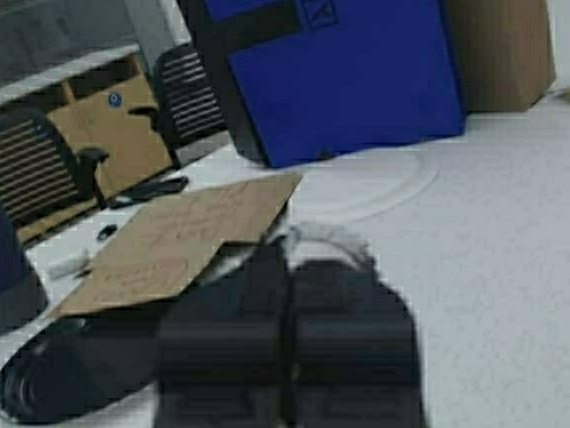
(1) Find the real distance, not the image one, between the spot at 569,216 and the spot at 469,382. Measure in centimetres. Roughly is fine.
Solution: 22cm
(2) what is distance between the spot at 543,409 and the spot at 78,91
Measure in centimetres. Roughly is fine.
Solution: 392cm
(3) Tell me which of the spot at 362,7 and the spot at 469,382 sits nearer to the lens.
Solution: the spot at 469,382
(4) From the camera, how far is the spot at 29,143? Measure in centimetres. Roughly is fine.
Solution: 185cm
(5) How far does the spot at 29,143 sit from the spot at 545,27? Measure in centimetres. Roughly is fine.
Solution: 148cm
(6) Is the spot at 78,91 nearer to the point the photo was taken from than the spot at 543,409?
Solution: no
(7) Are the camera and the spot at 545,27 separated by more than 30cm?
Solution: yes
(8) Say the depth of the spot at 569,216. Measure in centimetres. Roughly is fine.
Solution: 56cm
